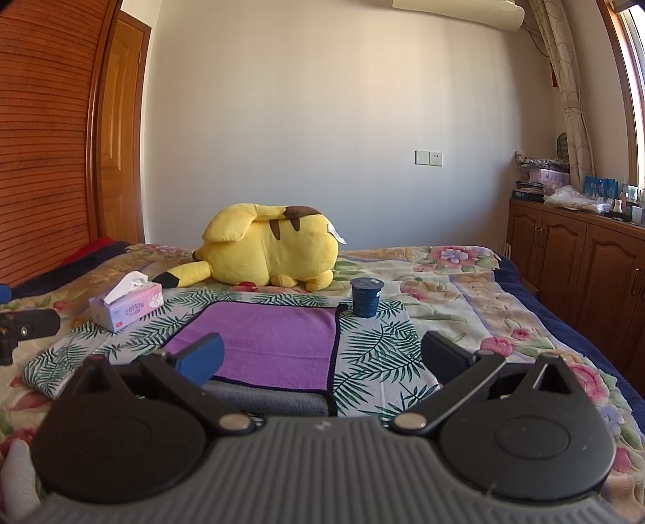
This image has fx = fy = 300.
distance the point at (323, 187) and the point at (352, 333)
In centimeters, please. about 133.6 cm
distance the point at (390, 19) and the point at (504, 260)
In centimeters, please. about 160.2 cm
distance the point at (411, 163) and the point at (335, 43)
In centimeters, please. about 89.3 cm
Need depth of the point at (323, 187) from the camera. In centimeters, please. about 173.1 cm
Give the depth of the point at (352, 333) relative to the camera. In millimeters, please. about 527 mm
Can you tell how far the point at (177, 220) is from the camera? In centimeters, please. about 186.2 cm
